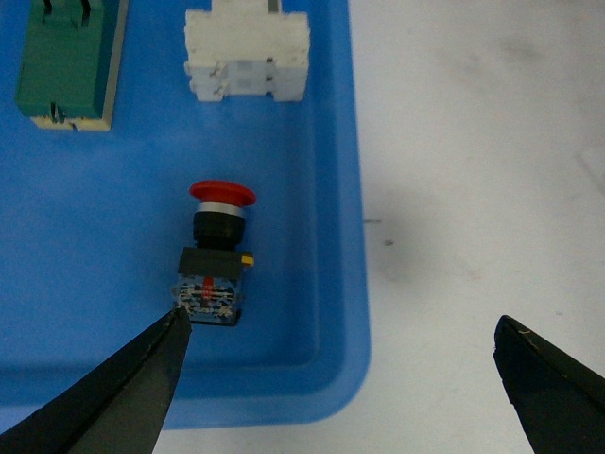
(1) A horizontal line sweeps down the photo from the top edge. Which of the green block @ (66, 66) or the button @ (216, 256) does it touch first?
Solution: the green block
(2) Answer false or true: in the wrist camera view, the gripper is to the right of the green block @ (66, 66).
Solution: true
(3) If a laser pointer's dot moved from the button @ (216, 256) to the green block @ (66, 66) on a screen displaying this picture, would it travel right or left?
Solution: left
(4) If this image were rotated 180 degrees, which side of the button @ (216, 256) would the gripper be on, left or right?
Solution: left
